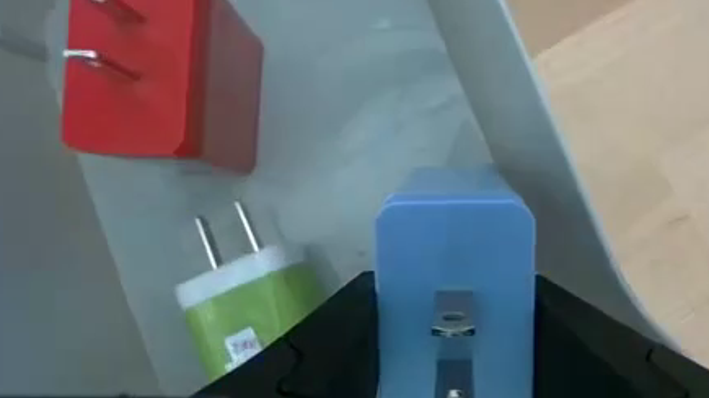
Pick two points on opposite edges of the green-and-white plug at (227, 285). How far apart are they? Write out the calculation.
Physical size ~ 3.0 cm
Opposite edges: (184, 314), (283, 248)
Size in the image = sqrt((283 - 184)**2 + (314 - 248)**2) = 119 px
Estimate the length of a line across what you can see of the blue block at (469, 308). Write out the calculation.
Physical size ~ 2.6 cm
Opposite edges: (378, 308), (533, 308)
Size in the image = 533 - 378 = 155 px
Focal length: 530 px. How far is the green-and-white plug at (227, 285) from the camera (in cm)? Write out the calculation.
Depth = focal length * physical size / size in the image = 530 * 3.0 / 119 = 13.4 cm
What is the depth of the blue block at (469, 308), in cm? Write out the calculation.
Depth = focal length * physical size / size in the image = 530 * 2.6 / 155 = 8.9 cm
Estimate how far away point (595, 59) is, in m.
0.17
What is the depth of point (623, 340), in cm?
7.5
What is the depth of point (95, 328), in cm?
15.1
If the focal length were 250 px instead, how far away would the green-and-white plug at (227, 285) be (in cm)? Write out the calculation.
Depth = focal length * physical size / size in the image = 250 * 3.0 / 119 = 6.3 cm
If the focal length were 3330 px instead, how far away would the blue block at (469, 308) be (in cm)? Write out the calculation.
Depth = focal length * physical size / size in the image = 3330 * 2.6 / 155 = 55.9 cm
